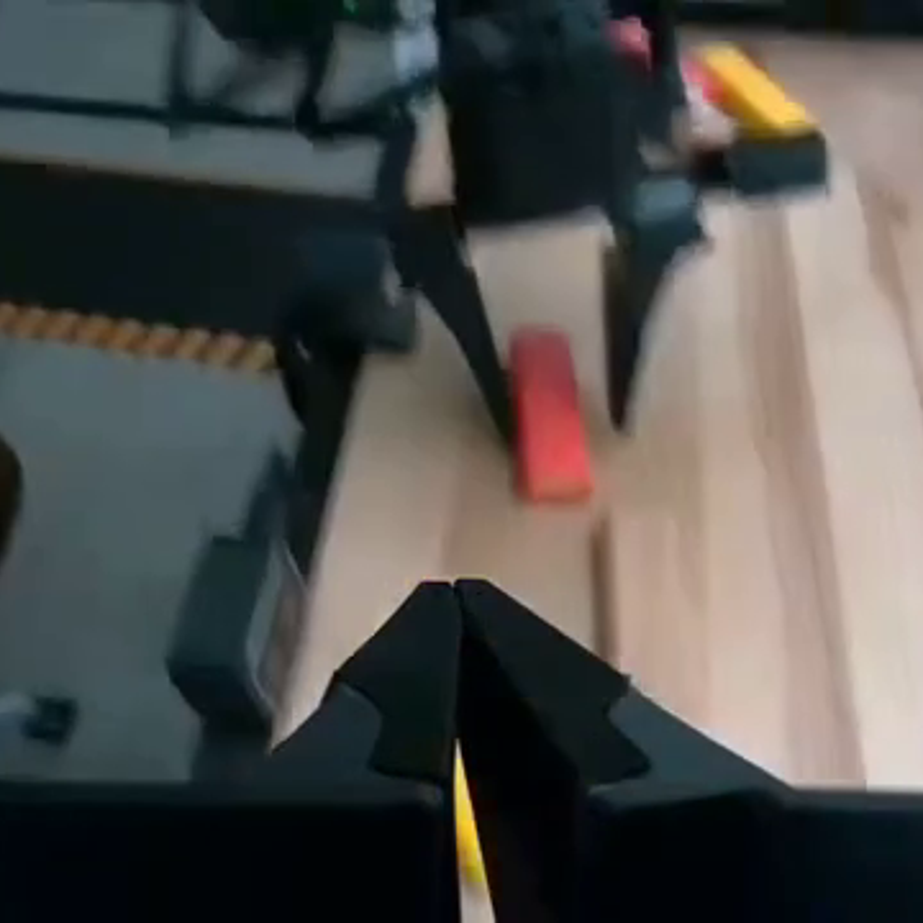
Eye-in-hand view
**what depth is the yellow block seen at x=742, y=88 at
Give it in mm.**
I'd estimate 425 mm.

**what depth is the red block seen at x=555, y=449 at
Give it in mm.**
I'd estimate 304 mm.

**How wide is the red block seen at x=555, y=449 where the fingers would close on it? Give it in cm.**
Close to 2.5 cm.

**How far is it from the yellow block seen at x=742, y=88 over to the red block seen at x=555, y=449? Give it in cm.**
About 25.6 cm.

